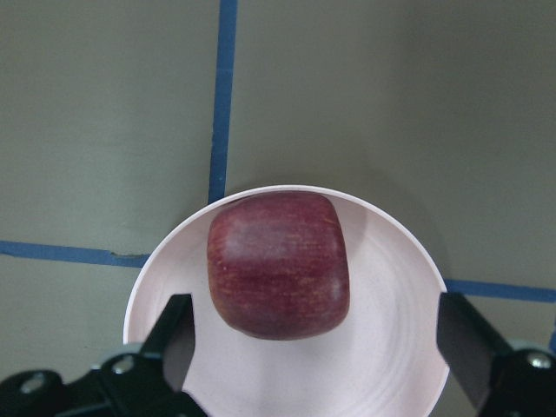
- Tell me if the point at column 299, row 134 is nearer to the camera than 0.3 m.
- Yes
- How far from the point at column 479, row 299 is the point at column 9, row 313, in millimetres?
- Straight line: 292 mm.
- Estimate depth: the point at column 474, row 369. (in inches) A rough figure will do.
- It's roughly 5 in from the lens.
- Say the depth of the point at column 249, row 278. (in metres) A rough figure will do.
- About 0.18 m from the camera.
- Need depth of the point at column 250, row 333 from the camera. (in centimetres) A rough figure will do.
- That's 19 cm.
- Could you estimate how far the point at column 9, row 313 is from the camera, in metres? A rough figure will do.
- I'd say 0.25 m.
